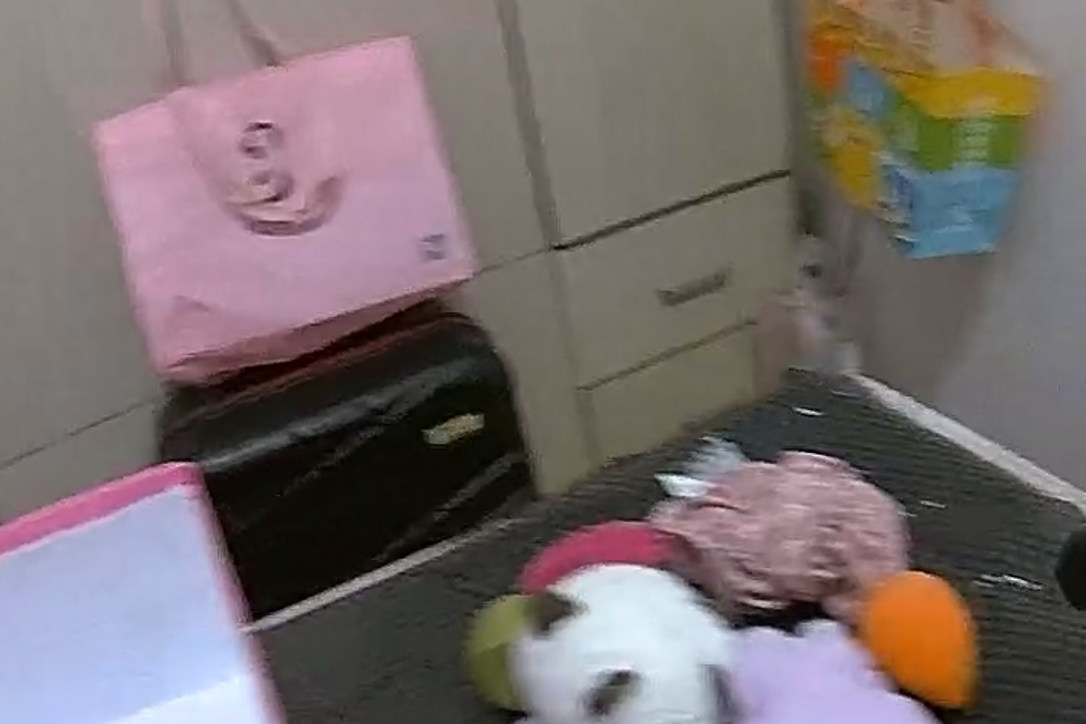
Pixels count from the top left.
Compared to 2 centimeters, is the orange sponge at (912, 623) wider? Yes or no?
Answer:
yes
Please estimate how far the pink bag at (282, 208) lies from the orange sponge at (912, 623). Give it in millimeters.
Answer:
~793 millimeters
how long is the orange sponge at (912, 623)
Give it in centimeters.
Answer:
~5.6 centimeters
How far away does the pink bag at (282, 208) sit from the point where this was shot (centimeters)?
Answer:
~98.2 centimeters
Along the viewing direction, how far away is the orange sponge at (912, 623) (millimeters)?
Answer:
~413 millimeters
